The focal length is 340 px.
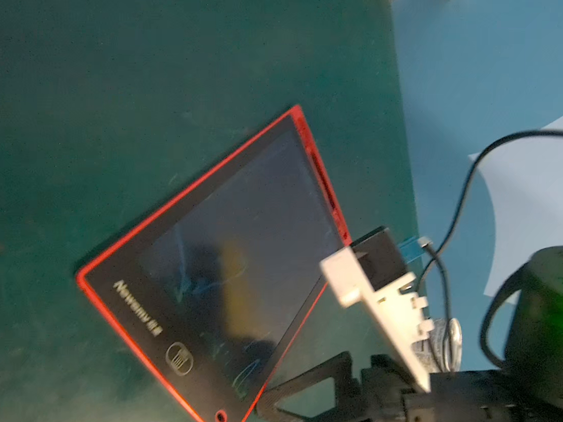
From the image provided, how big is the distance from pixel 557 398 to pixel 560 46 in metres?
0.438

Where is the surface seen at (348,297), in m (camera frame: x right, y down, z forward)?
(0.039, 0.047, 0.190)

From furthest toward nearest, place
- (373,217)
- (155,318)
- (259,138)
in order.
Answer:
(373,217) → (259,138) → (155,318)

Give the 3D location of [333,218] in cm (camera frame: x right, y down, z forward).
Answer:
(5.4, 0.9, 34.1)

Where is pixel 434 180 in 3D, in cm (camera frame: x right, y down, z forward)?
(23.7, -4.2, 51.5)

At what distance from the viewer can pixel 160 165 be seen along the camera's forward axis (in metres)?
0.210

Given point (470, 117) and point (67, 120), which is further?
point (470, 117)

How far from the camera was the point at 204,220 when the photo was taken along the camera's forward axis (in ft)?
0.745

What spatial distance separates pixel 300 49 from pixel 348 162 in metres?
0.115

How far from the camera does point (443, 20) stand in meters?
0.477

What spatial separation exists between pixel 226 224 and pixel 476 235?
427 mm

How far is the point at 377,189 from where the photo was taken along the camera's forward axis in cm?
42.0

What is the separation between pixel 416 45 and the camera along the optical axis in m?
0.496

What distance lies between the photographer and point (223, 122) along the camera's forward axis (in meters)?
0.248

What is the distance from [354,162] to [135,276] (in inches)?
10.46

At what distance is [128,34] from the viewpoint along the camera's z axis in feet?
0.672

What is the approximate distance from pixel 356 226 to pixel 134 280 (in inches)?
9.76

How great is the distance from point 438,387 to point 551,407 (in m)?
0.055

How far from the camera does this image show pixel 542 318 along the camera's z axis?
149 millimetres

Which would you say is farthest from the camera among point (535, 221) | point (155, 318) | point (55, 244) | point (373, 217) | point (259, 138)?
point (535, 221)

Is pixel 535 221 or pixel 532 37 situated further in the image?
pixel 535 221

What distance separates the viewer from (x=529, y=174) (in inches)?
17.78

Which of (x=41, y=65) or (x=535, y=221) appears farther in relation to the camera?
(x=535, y=221)
